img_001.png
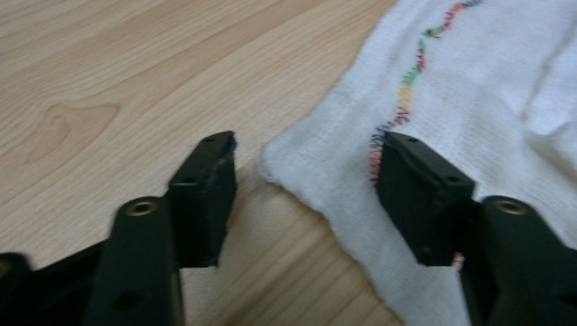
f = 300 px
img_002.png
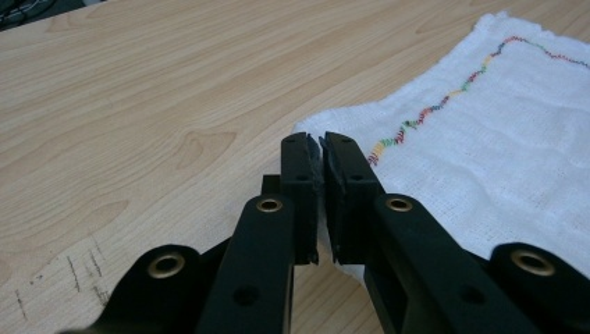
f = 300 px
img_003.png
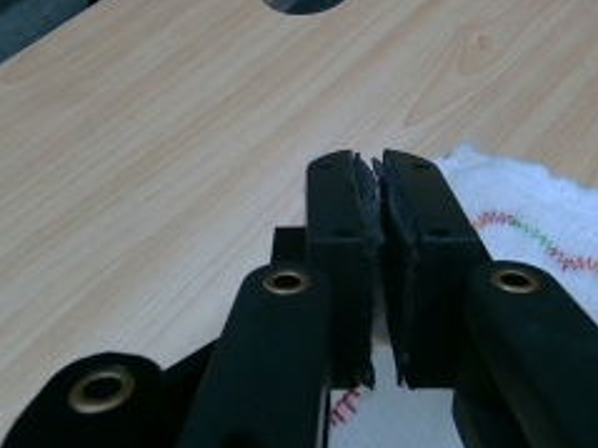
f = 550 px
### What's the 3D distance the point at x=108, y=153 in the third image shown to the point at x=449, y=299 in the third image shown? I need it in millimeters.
191 millimetres

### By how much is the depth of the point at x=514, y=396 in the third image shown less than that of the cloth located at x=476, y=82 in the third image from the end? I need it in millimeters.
69 millimetres

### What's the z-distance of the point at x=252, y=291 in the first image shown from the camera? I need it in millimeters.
94 millimetres

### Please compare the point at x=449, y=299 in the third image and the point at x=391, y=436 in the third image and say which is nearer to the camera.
the point at x=449, y=299 in the third image

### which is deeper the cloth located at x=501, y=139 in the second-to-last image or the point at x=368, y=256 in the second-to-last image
the cloth located at x=501, y=139 in the second-to-last image

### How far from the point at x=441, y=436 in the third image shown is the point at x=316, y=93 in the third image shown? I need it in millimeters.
149 millimetres

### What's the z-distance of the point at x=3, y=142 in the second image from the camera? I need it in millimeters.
166 millimetres

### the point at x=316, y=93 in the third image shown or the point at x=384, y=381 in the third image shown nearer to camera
the point at x=384, y=381 in the third image shown

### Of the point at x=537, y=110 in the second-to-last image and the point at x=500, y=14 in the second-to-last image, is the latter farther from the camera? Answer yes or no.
yes

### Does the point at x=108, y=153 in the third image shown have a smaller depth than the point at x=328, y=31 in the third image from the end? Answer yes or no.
no

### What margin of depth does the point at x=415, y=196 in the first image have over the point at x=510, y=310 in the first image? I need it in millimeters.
26 millimetres

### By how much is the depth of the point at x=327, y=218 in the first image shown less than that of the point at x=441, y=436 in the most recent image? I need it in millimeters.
55 millimetres

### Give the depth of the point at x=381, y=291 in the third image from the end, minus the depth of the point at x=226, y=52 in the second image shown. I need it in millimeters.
-124 millimetres

